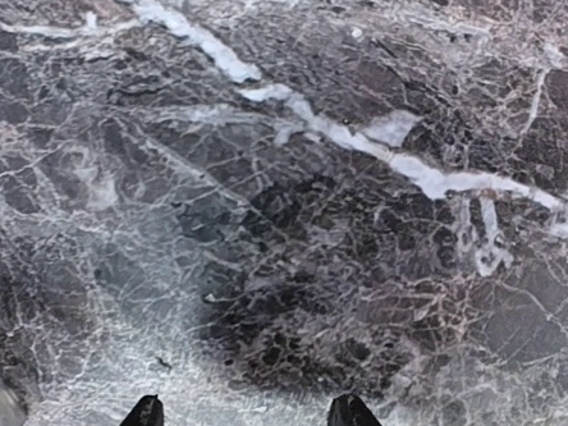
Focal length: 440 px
- measured depth of the spot at pixel (x=22, y=331) (meters): 0.117
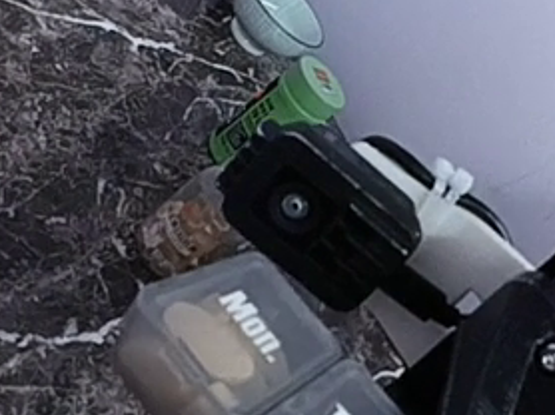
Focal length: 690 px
- measured depth of the spot at pixel (x=402, y=214) (meters): 0.186
